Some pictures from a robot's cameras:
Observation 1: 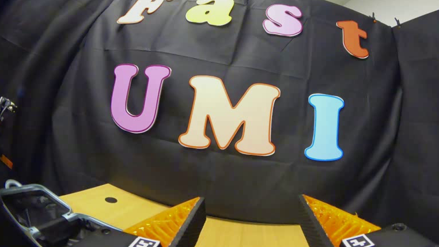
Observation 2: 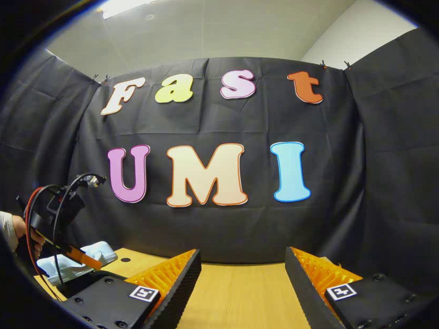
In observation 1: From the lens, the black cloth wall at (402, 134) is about 556 mm away.
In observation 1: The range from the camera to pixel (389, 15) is 707 mm.
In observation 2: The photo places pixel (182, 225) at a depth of 703 mm.
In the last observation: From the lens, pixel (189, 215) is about 708 mm away.
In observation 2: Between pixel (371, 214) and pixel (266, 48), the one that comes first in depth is pixel (371, 214).
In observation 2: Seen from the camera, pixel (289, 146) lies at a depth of 733 mm.
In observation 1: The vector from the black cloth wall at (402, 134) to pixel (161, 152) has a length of 1107 mm.
